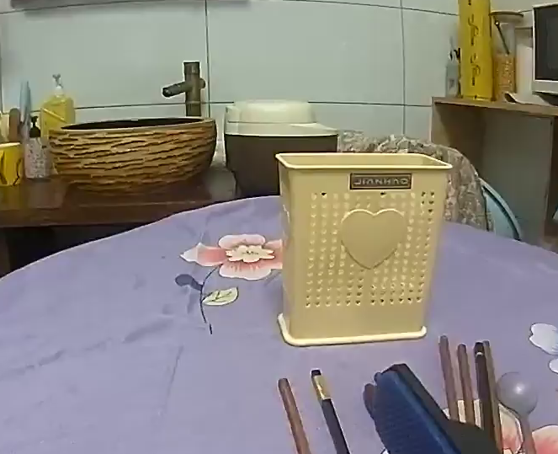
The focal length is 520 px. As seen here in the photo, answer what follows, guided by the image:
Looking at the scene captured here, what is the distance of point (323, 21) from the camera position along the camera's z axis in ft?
4.646

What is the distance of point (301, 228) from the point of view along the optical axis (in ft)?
1.340

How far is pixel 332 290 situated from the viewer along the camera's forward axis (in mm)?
430

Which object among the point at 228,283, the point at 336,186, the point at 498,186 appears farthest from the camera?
the point at 498,186

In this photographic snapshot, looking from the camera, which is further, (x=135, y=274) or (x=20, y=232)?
(x=20, y=232)

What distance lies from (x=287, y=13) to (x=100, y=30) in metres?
0.528

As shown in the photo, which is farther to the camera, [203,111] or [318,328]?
[203,111]

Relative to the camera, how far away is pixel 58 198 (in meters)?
1.017

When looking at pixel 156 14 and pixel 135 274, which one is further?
pixel 156 14

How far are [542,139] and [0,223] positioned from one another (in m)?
1.354

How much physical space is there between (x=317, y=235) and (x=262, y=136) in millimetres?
585

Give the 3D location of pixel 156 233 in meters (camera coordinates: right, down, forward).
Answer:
(-0.173, 0.010, 0.719)

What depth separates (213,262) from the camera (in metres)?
0.623

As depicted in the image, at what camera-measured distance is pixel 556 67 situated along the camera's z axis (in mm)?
1081

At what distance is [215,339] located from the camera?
1.441 ft

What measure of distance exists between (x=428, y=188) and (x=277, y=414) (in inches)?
8.40

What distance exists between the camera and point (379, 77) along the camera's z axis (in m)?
1.492

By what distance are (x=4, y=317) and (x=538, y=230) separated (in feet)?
4.363

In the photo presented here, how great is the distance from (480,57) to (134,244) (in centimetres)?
110.8

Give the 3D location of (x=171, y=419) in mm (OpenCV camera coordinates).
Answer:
(-69, 130, 328)

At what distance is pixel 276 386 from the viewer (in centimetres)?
37.5

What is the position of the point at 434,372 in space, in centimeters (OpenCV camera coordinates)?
(13.0, 11.6, 39.7)

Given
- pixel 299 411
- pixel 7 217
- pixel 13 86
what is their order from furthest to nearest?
1. pixel 13 86
2. pixel 7 217
3. pixel 299 411
